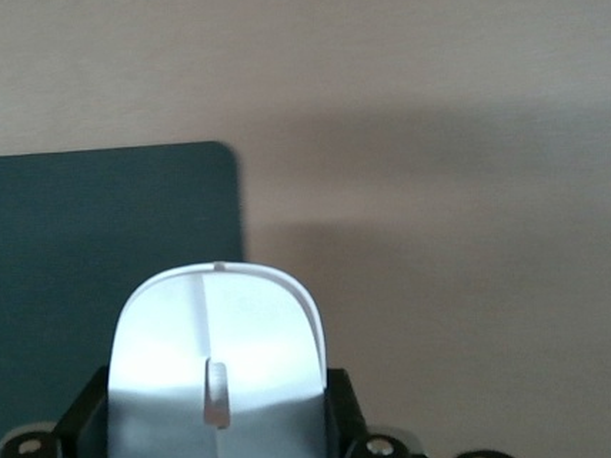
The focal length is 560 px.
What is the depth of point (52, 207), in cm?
23.5
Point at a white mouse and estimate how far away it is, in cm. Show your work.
Pixel: (217, 370)
Edges: (109, 401), (323, 401)
Apparent size = 323 - 109 = 214 px
Physical size ≈ 5.2 cm
Depth = focal length * physical size / apparent size = 560 * 5.2 / 214 = 13.6 cm
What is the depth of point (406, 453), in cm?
11.3
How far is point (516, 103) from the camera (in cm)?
23.4
